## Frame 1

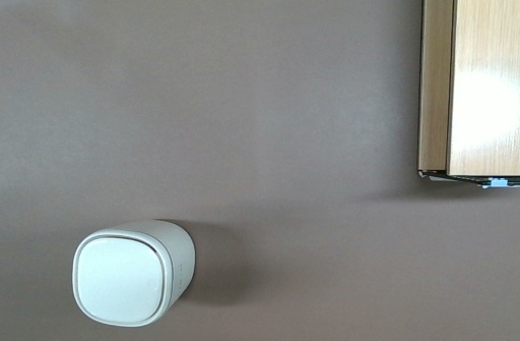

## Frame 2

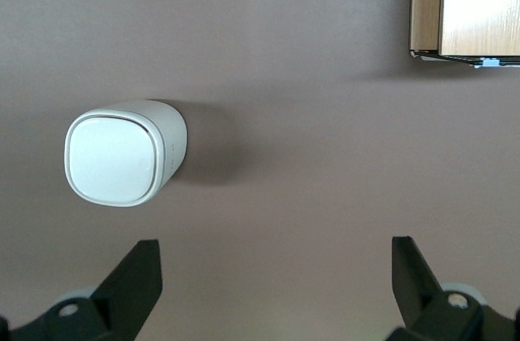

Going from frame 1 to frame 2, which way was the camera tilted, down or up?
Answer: down
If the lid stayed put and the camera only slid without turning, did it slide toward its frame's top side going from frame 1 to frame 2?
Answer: no
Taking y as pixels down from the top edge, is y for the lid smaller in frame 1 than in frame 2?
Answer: no
